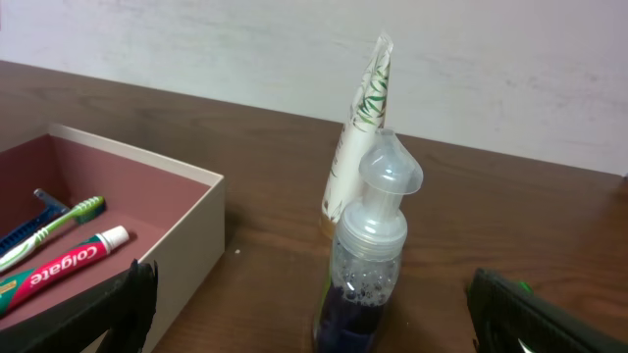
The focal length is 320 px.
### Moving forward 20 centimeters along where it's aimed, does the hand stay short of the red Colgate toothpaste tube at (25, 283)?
no

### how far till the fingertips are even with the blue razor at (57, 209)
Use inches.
7.6 inches.

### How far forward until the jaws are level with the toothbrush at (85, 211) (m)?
It's 0.187 meters.

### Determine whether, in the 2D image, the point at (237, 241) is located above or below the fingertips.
The point at (237, 241) appears above the fingertips in the 2D image.

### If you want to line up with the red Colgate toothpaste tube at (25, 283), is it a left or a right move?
Left, no doubt.

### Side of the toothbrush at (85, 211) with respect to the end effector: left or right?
Left!

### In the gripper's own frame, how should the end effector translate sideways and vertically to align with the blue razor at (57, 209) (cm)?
To line the gripper up with the blue razor at (57, 209) in its own frame, it should move 25.0 centimeters left and 8.8 centimeters down.

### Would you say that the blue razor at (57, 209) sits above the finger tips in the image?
Yes.

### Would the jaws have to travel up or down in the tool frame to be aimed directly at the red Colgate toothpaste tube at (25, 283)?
It's down in the gripper's frame.

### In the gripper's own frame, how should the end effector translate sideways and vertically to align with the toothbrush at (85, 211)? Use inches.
The gripper should go 8.5 inches left and 3.4 inches down.

